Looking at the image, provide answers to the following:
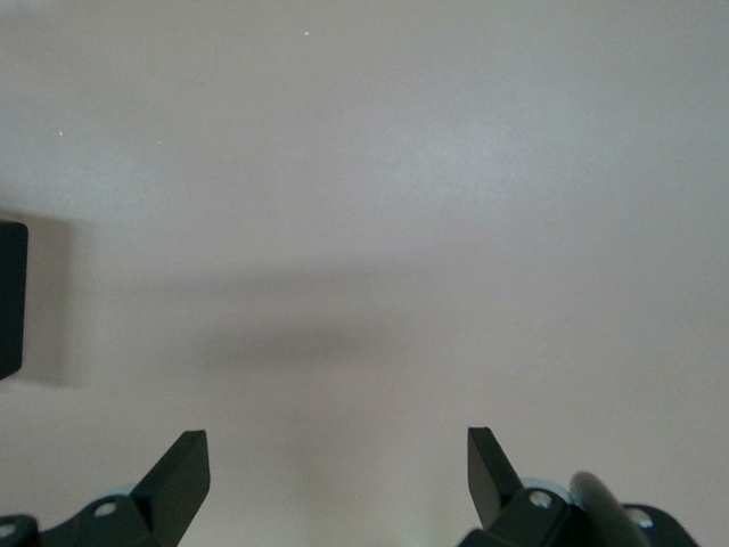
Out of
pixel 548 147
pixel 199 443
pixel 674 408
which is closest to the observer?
pixel 199 443

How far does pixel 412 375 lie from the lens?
0.616 m

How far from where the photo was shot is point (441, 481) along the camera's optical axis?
63.7 cm

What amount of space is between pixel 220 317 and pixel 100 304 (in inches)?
7.01

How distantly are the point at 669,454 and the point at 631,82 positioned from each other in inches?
19.75

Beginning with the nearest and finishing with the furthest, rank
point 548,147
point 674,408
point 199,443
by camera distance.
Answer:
point 199,443 < point 548,147 < point 674,408

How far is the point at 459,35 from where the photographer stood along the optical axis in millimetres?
546

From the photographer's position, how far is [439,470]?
634mm

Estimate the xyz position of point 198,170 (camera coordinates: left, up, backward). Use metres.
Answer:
(0.228, 0.142, -0.593)

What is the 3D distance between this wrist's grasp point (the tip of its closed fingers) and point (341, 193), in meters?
0.455

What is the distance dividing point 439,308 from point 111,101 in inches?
20.56

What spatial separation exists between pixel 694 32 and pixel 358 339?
1.850ft

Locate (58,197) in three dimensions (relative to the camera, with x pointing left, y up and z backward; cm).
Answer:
(43.3, 10.9, -61.2)

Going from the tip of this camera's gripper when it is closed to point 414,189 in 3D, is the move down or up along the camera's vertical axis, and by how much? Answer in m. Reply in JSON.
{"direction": "up", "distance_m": 0.172}

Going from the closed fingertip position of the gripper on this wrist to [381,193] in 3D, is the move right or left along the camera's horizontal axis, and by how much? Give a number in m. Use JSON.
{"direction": "right", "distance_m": 0.029}

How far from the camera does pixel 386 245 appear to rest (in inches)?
23.30

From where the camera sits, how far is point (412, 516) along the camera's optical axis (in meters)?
0.648

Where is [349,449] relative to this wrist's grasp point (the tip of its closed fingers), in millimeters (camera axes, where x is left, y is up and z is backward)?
(16, -193, -475)

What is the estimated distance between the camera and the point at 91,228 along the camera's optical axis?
61.5 cm

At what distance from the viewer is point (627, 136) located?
21.67 inches

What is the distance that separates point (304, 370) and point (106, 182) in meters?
0.379

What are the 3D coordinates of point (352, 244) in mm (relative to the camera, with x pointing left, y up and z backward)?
(20, 41, -595)

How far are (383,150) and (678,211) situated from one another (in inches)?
15.23

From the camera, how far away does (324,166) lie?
582mm

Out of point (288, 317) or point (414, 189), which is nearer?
point (414, 189)

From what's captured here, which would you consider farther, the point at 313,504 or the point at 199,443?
the point at 313,504
